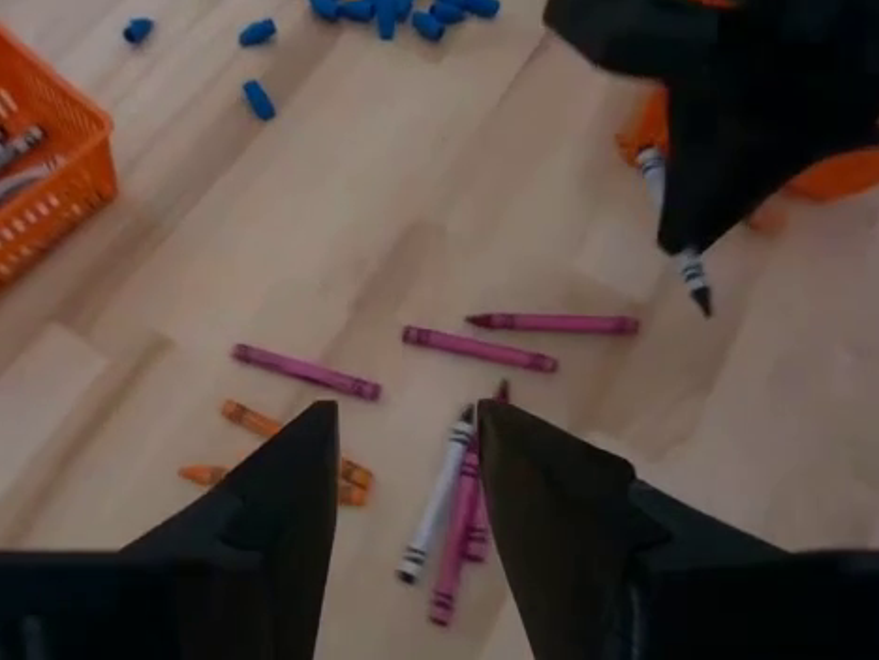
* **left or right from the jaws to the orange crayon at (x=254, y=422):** left
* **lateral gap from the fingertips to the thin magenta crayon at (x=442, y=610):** right by 3cm
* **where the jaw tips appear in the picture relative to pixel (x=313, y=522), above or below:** above
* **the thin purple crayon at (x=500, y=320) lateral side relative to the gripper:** right
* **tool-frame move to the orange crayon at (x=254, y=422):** left by 6cm, down by 9cm, forward by 17cm
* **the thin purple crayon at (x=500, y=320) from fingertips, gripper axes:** right by 6cm, down by 5cm, forward by 21cm
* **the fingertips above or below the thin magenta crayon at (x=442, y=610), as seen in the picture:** above
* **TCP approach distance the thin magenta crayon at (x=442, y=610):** 12cm
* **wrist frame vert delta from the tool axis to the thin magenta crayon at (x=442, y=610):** down by 16cm
